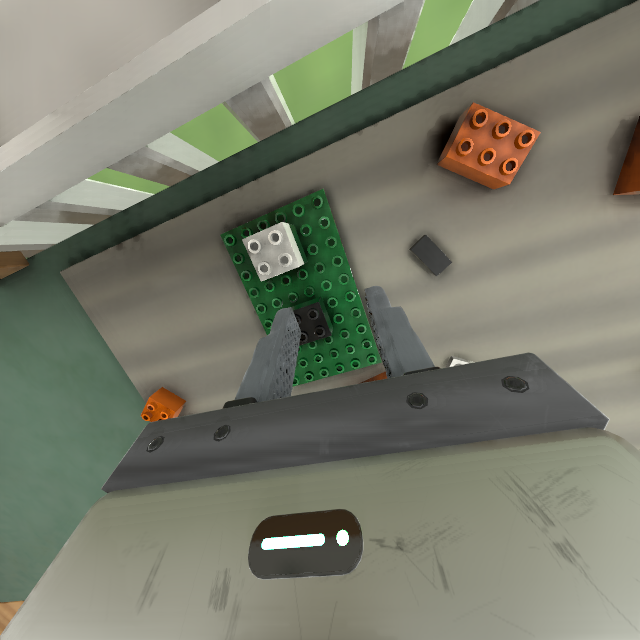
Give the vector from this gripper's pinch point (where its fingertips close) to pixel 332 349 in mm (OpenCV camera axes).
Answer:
(5, 33, 77)

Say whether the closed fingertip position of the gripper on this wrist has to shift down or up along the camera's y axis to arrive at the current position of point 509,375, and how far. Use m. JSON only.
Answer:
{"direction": "down", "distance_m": 0.018}

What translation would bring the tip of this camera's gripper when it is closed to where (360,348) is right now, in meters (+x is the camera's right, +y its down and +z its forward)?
(0.031, 0.032, 0.077)

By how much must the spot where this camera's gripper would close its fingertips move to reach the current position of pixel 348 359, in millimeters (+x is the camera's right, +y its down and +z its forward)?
(21, 44, 82)

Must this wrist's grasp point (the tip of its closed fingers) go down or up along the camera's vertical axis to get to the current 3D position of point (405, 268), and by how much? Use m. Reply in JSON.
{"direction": "up", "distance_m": 0.039}

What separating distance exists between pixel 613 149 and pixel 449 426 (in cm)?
25.5

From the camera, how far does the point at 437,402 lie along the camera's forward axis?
54 millimetres

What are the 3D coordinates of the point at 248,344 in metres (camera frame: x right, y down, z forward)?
(-0.073, 0.025, 0.248)

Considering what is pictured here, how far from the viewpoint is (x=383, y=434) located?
5.2cm

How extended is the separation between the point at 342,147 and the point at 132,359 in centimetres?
29.8

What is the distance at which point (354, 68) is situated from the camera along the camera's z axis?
267 millimetres

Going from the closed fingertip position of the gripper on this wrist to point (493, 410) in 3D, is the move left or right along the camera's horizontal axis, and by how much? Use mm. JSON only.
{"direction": "right", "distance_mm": 28}

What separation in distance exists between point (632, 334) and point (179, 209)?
411 millimetres

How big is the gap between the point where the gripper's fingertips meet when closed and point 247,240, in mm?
79

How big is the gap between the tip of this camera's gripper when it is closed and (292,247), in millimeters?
55

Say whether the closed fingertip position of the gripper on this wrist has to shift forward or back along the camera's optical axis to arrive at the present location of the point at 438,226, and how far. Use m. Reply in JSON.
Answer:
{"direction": "forward", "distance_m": 0.042}

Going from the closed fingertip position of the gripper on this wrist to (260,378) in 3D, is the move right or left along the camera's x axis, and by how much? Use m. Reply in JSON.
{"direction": "left", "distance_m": 0.031}

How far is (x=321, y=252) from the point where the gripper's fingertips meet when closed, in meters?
0.074

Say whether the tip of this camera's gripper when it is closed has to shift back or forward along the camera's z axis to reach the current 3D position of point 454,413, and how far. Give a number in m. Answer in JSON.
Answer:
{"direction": "back", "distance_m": 0.101}

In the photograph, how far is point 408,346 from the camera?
90mm
